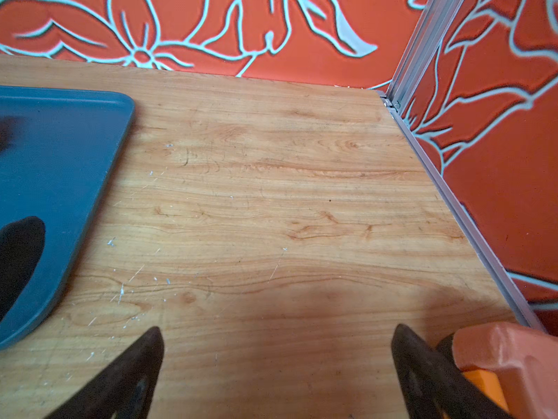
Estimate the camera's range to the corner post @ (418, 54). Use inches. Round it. approximately 16 in
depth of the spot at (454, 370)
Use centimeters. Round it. approximately 7 cm
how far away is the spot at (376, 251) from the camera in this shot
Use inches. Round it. approximately 9 in
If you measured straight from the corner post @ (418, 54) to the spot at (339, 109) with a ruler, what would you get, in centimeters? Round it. approximately 19 cm
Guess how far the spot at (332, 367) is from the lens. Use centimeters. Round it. approximately 16 cm
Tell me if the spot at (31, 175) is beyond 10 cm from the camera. yes
